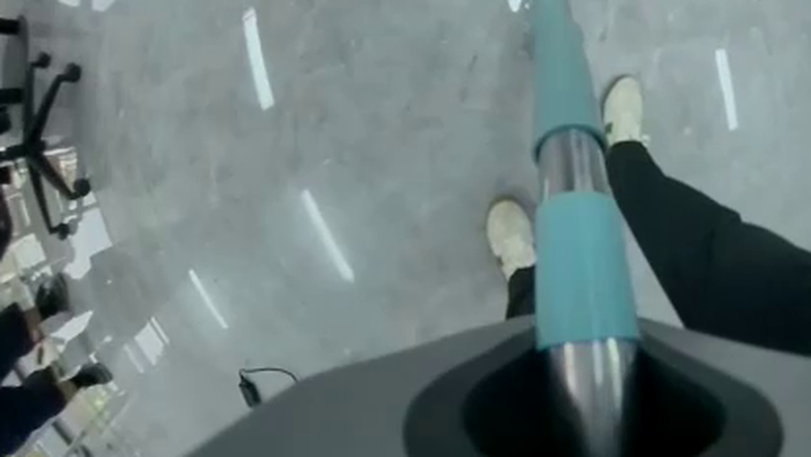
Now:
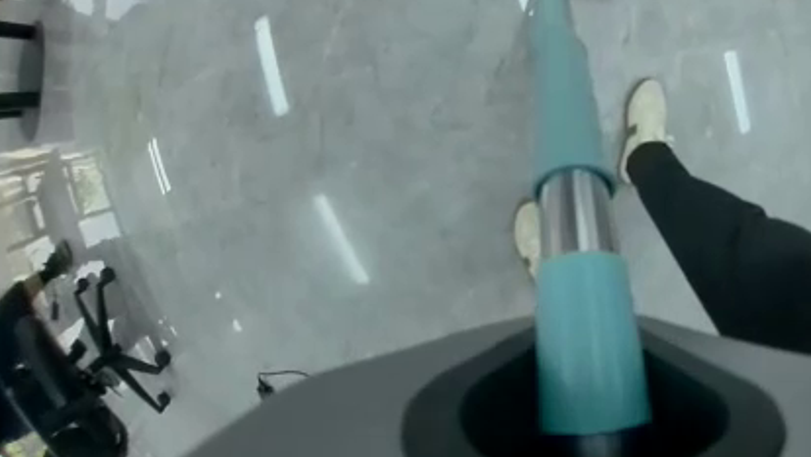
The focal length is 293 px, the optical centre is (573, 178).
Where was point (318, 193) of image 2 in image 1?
[300, 189]
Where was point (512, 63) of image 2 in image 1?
[485, 60]
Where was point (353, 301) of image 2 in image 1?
[330, 298]
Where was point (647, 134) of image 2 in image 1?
[622, 133]
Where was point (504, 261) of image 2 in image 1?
[477, 260]
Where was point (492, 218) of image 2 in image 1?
[465, 217]
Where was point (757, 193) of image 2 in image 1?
[734, 194]
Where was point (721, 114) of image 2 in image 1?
[701, 113]
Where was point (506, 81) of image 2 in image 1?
[479, 78]
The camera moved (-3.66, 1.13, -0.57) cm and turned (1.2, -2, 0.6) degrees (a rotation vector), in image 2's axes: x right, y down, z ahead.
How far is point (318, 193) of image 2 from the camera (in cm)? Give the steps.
Same point in image 1: (300, 189)
Lens distortion: too large to triangulate
Estimated depth ≈ 52.4 cm
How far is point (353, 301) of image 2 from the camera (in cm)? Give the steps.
Same point in image 1: (330, 298)
Lens distortion: too large to triangulate
Estimated depth ≈ 57.9 cm
